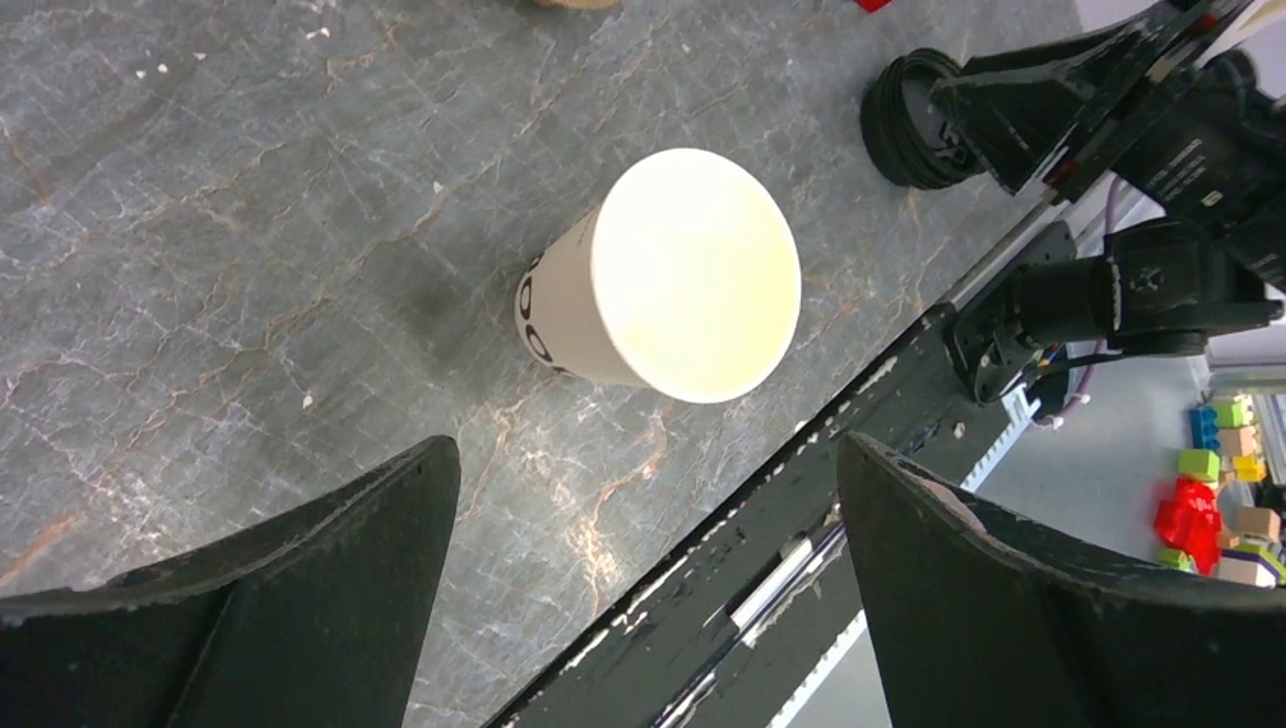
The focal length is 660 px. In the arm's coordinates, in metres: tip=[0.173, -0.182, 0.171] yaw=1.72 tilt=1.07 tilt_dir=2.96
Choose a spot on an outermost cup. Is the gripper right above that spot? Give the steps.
Outermost cup: pixel (658, 294)
Going straight down, the gripper lands at: (459, 438)
Gap right in the image ≈ 0.039 m
Gap up in the image ≈ 0.049 m
Image right, in the arm's axes = (cos(yaw), sin(yaw)) = (cos(1.72), sin(1.72)) = (-0.149, 0.989)
Image up, in the arm's axes = (-sin(yaw), cos(yaw)) = (-0.989, -0.149)
Move = gap right × image right + gap up × image up = 0.039 × (-0.149, 0.989) + 0.049 × (-0.989, -0.149) = (-0.054, 0.031) m
New position = tip + move = (0.173, -0.182) + (-0.054, 0.031) = (0.119, -0.151) m
Length of the move = √((-0.054)² + 0.031²) = 0.062 m
Lined up (within 0.02 m)? 0.062 ≥ 0.02, so no
